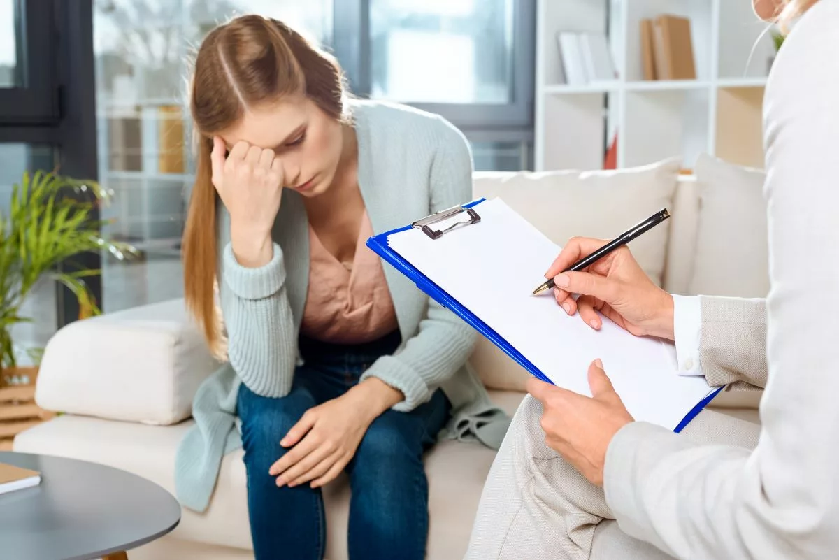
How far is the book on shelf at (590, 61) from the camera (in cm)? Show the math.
Edges: (561, 58), (612, 58)
True span ≈ 17.4 cm
Span in pixels = 612 − 561 = 51 px
Focal length ≈ 930 px
Depth = focal length × true span / span in pixels = 930 × 17.4 / 51 = 317.3 cm
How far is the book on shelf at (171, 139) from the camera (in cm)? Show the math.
Edges: (171, 105), (171, 173)
True span ≈ 21.8 cm
Span in pixels = 173 − 105 = 68 px
Depth = focal length × true span / span in pixels = 930 × 21.8 / 68 = 298.1 cm
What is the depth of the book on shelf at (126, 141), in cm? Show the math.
Edges: (124, 117), (125, 171)
True span ≈ 16.9 cm
Span in pixels = √((125 − 124)² + (171 − 117)²) = 54 px
Depth = focal length × true span / span in pixels = 930 × 16.9 / 54 = 291.1 cm
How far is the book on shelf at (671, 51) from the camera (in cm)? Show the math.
Edges: (667, 14), (667, 80)
True span ≈ 21.1 cm
Span in pixels = 80 − 14 = 66 px
Depth = focal length × true span / span in pixels = 930 × 21.1 / 66 = 297.3 cm
